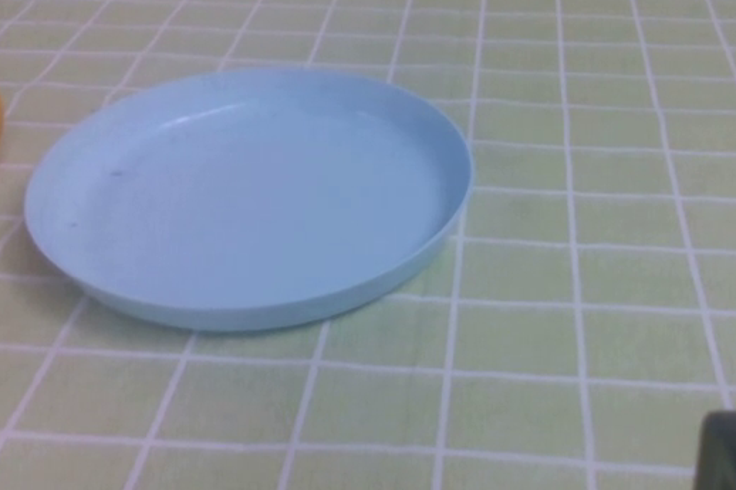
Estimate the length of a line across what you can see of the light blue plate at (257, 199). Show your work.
Actual size ≈ 17.8 cm
Edge pixels: (26, 199), (466, 199)
Apparent size = 466 − 26 = 440 px
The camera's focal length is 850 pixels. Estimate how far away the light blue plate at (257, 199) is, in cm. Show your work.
Depth = focal length × actual size ÷ apparent size = 850 × 17.8 ÷ 440 = 34.4 cm
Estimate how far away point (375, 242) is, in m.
0.354
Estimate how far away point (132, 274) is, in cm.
33.6
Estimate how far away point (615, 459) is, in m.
0.280
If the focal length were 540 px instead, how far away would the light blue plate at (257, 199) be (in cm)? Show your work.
Depth = focal length × actual size ÷ apparent size = 540 × 17.8 ÷ 440 = 21.8 cm
